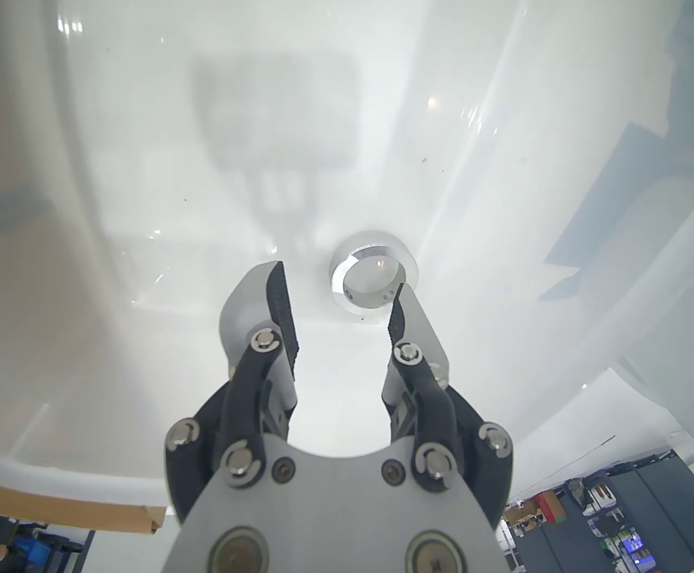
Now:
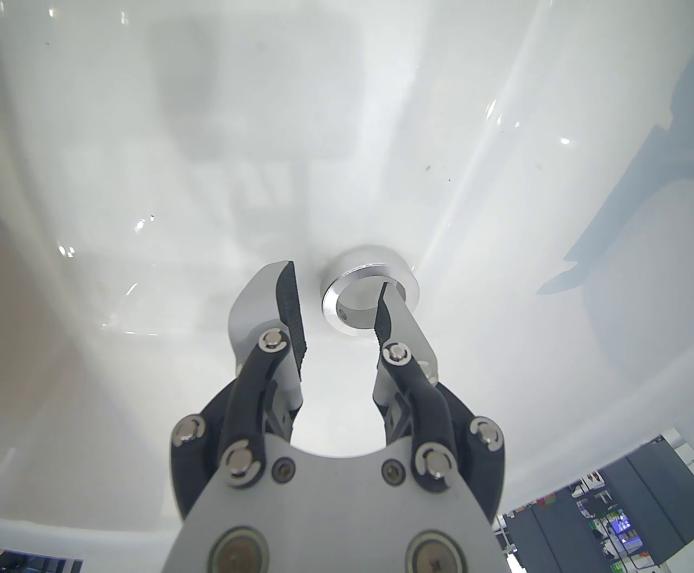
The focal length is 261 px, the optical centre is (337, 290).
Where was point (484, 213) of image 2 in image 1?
[476, 204]
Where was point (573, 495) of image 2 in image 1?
[584, 513]
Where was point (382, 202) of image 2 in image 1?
[383, 192]
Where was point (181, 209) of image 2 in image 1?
[210, 196]
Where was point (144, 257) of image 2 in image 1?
[174, 239]
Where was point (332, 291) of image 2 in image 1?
[339, 270]
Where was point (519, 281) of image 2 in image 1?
[512, 271]
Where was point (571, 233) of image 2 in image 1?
[558, 224]
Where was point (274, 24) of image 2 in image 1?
[293, 42]
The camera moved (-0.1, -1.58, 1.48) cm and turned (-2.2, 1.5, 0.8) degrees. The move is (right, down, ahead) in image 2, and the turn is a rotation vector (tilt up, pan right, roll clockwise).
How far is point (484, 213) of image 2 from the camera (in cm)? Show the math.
In image 1: (476, 204)
Lens distortion: small
Without the rotation = (476, 204) rotated by (2.2, -1.5, -0.8) degrees = (468, 192)
Shift in y = 192 - 213 = -21 px
Pixels from centre = 192 - 290 = -98 px
Depth = (focal length * move down - pixels from centre * move ahead) / shift = (261 * (-1.58) - (-98) * 1.48) / (-21) = (-412.38 - (-145.04)) / (-21) = -267.34 / (-21) = 12.7 cm
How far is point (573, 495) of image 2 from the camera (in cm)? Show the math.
In image 1: (584, 513)
Lens distortion: too large to triangulate
Estimated depth ≈ 403.9 cm
